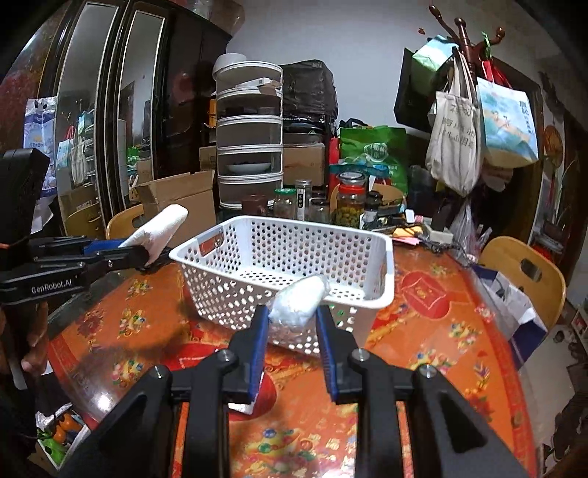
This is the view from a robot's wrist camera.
Which is the closer of the two, the spot at column 431, row 213 or the spot at column 314, row 441? Format: JSON
Answer: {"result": "spot at column 314, row 441"}
Need depth of the spot at column 182, row 215 from the camera. Measure in cm. Format: JSON
Answer: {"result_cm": 22.4}
Camera-to-spot at column 471, row 346 range? Measure in cm. Format: JSON
Answer: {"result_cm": 27.8}
The spot at column 158, row 134 nearer to the lens than the spot at column 160, row 353? Format: JSON
Answer: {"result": false}
What's the camera depth reading for the spot at column 378, row 118? Measure in cm. Format: JSON
Answer: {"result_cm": 130.6}
Please determine how far apart the spot at column 158, row 134 and the spot at column 314, row 441 are. Measure in cm. Format: JSON
Answer: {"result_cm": 121.6}
Say how far the spot at column 378, row 118 is from the spot at column 431, row 213. Measure in cm. Format: JSON
Answer: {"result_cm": 75.5}
